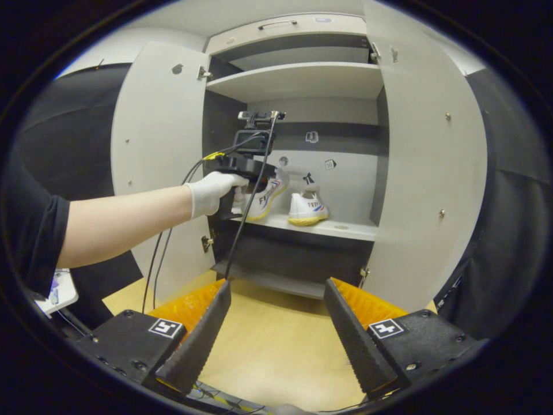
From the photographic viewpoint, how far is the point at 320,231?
0.403 m

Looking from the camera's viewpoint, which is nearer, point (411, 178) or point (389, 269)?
point (411, 178)

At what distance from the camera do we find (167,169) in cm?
36.8

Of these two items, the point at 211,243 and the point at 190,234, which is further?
the point at 211,243

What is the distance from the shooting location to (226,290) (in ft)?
0.432

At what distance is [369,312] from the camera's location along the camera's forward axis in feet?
0.275

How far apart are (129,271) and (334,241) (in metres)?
0.915

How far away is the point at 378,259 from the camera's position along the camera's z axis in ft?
1.013

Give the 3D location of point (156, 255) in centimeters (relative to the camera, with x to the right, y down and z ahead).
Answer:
(-28.3, 12.7, 35.6)

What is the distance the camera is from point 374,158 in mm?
530

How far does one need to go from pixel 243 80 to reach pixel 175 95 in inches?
7.46

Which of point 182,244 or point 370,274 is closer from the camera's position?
point 370,274

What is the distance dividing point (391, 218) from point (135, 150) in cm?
51.4

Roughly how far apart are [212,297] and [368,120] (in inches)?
25.87

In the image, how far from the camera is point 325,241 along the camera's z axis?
697 mm

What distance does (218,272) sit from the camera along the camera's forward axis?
22.80 inches

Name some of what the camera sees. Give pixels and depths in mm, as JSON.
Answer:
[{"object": "shelf", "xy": [337, 228], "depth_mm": 408}]

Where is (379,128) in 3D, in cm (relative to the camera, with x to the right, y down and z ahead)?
(32.5, -28.8, 46.9)
